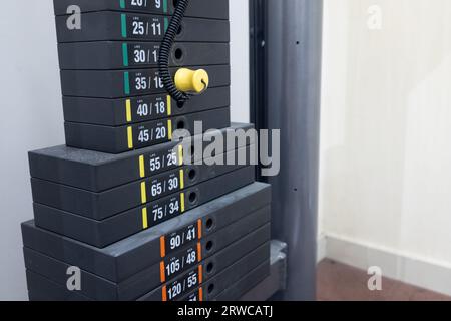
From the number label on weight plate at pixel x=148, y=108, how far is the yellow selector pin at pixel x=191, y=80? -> 6.2 centimeters.
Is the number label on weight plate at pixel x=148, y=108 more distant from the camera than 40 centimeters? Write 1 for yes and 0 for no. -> 1
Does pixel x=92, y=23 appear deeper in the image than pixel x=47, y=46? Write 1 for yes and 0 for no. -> 0
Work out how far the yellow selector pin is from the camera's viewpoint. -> 83.4 centimeters.
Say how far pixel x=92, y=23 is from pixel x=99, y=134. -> 12.7 centimeters.
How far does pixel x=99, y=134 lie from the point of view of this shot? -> 80.9 centimeters.
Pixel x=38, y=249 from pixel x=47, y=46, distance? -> 26.7 centimeters.
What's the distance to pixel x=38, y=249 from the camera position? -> 86.1 centimeters.
